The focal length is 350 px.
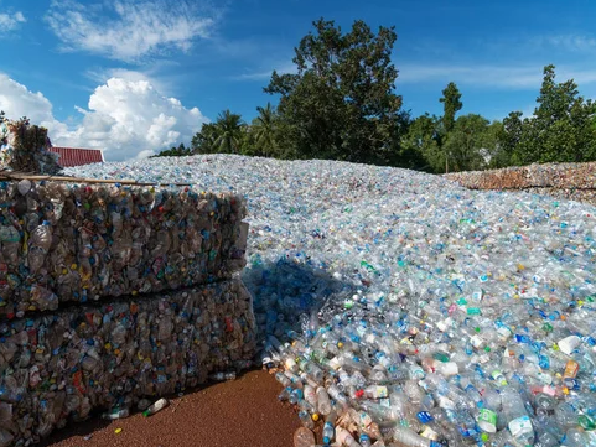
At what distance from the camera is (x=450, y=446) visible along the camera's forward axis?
205 centimetres

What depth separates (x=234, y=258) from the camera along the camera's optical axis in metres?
2.80

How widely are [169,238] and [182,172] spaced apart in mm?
6641

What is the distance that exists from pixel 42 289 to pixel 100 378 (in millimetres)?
663

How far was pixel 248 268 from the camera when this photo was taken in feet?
13.1

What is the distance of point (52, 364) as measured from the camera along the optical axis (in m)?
1.99

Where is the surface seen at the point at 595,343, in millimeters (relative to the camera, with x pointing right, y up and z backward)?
(2217, -893, -2628)

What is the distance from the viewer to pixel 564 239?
172 inches

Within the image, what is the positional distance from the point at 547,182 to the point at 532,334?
1003 centimetres

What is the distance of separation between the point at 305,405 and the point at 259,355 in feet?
2.09

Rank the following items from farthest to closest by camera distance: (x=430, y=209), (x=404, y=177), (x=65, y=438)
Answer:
(x=404, y=177) → (x=430, y=209) → (x=65, y=438)

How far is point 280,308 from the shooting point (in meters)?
3.34

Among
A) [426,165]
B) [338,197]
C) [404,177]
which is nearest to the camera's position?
[338,197]

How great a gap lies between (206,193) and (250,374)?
1439 millimetres

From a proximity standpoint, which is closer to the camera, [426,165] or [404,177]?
[404,177]

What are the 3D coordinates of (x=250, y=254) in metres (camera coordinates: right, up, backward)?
(-0.60, -0.39, -4.44)

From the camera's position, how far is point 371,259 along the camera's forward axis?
14.4ft

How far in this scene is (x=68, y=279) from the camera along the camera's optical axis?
203cm

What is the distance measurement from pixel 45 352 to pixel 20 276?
449 mm

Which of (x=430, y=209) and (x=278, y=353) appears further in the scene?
(x=430, y=209)

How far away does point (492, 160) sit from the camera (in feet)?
76.1

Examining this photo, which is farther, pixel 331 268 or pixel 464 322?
pixel 331 268

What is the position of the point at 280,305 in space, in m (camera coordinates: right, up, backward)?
(-0.17, -0.78, -3.36)
